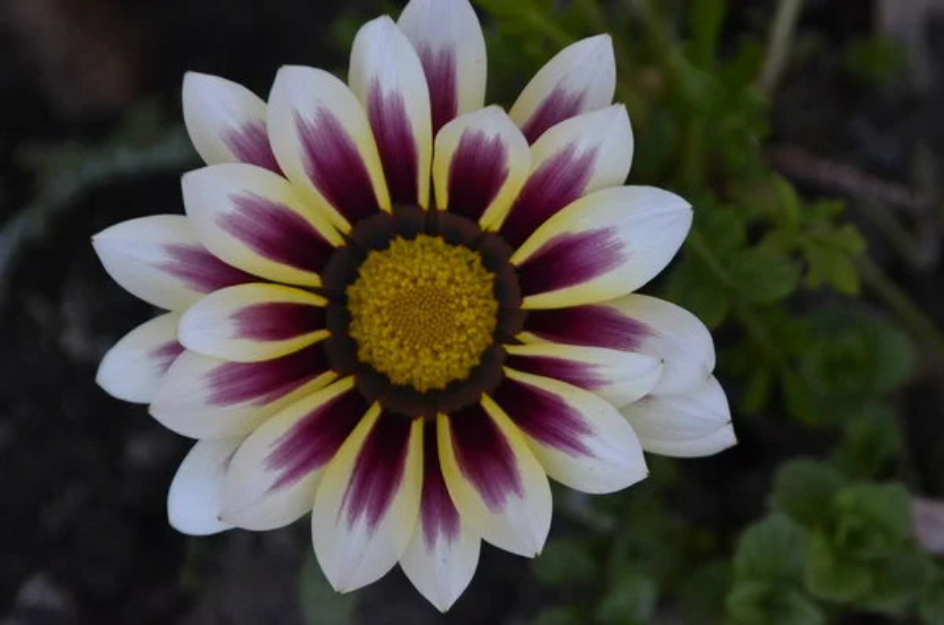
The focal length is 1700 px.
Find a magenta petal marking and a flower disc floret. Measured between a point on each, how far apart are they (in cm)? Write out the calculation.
Magenta petal marking: pixel (265, 378), depth ≈ 20.2 cm
Flower disc floret: pixel (422, 312), depth ≈ 20.7 cm
Offset in the image plane ≈ 2.0 cm
Depth offset = 20.7 − 20.2 = 0.5 cm
Total distance = √(offset in the image plane² + depth offset²) = √(2.0² + 0.5²) = 2.1 cm
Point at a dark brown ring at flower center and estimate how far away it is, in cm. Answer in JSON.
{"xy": [409, 232], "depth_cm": 21.0}
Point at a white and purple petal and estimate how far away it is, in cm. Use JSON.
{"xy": [395, 107], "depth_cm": 19.5}
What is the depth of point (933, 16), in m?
0.313
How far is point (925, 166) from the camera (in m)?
0.312
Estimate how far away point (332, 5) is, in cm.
33.5
